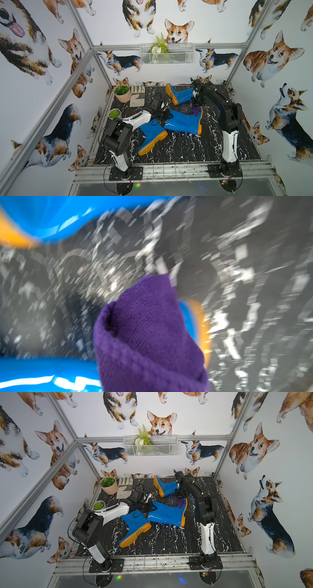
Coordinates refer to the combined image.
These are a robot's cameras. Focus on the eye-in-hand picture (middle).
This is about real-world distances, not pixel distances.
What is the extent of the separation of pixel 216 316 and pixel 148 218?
7.22 inches

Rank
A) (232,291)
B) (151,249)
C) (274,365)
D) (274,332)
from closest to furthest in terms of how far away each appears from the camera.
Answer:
(151,249), (232,291), (274,332), (274,365)

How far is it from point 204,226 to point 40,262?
24.1 cm

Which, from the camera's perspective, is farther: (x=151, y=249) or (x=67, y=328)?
(x=67, y=328)

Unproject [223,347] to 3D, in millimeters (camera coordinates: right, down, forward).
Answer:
(140, 96, 216)

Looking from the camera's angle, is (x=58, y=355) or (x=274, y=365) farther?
(x=274, y=365)

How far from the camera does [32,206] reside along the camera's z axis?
0.10 metres

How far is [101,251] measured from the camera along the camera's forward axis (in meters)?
0.16

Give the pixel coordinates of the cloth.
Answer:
[148, 331]

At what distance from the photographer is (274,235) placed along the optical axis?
15.6 cm

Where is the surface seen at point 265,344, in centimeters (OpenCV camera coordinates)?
(22.5, 9.0, 21.6)

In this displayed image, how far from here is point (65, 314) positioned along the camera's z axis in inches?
7.35

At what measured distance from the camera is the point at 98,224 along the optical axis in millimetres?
146

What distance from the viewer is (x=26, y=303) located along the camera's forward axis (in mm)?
179

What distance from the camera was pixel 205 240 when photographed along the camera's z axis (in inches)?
6.14

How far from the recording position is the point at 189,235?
15.3 cm

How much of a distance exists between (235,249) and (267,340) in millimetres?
184

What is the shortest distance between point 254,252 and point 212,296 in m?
0.08
